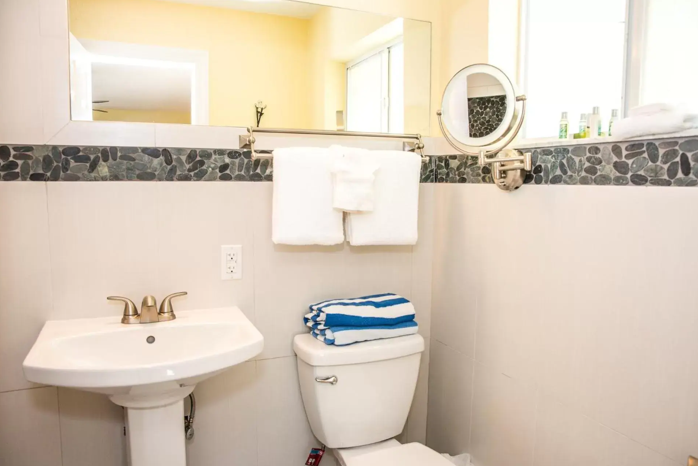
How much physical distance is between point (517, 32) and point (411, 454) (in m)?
1.47

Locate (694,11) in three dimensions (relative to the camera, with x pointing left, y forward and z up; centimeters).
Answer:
(-101, 148, 65)

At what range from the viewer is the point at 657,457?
3.83 feet

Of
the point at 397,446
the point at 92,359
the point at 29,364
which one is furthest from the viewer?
the point at 397,446

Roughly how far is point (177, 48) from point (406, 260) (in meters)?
1.11

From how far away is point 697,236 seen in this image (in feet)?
3.53

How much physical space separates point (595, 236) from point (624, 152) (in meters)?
0.22

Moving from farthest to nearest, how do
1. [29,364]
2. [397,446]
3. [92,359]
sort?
[397,446] → [92,359] → [29,364]

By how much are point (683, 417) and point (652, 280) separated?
301 millimetres

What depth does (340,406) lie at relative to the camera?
169 centimetres

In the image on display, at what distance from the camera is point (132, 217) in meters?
1.59

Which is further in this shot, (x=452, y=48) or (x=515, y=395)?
(x=452, y=48)

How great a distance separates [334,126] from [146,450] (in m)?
1.19

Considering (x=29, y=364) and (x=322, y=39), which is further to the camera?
(x=322, y=39)

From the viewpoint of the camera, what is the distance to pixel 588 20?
5.45 feet

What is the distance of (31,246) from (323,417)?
104cm

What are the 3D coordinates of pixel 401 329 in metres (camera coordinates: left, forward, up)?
(-0.18, 1.76, -0.33)

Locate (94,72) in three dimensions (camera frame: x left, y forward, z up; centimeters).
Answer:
(77, 153, 48)

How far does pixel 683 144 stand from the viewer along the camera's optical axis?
3.61 feet

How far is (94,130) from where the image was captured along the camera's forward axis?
1535 millimetres

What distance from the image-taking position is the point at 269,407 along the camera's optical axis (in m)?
1.81

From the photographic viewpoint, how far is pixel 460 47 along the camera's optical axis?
73.3 inches

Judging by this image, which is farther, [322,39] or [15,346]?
[322,39]
